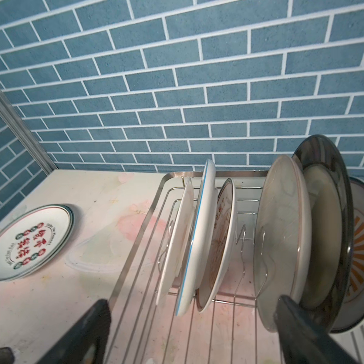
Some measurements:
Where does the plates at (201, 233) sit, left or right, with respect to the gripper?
right
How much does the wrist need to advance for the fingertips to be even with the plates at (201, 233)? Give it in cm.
10.5 centimetres
